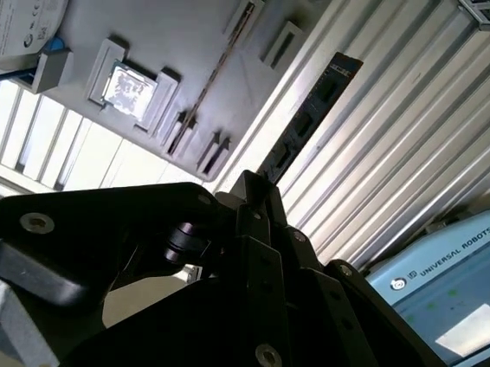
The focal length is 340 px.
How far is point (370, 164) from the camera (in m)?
0.34
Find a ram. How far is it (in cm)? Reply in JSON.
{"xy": [314, 108], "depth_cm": 14.2}
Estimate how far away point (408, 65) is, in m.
0.29
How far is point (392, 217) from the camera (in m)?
0.37
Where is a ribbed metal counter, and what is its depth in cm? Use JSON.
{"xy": [413, 129], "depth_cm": 31.9}
